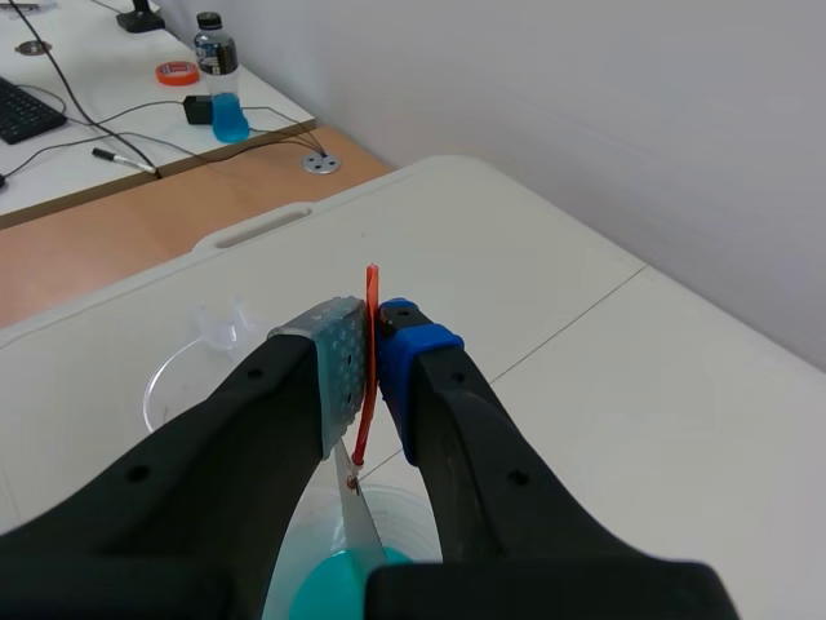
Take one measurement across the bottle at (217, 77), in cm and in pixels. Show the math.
Actual size ≈ 6.3 cm
Edge pixels: (204, 80), (238, 73)
Apparent size = √((238 − 204)² + (80 − 73)²) = 35 px
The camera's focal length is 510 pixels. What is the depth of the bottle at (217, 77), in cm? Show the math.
Distance from the camera = focal length × actual size / apparent size = 510 × 6.3 / 35 = 91.8 cm
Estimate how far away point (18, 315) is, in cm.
67.0
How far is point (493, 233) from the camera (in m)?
0.522
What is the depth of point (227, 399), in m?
0.079
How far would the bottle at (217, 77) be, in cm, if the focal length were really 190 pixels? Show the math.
Distance from the camera = focal length × actual size / apparent size = 190 × 6.3 / 35 = 34.2 cm
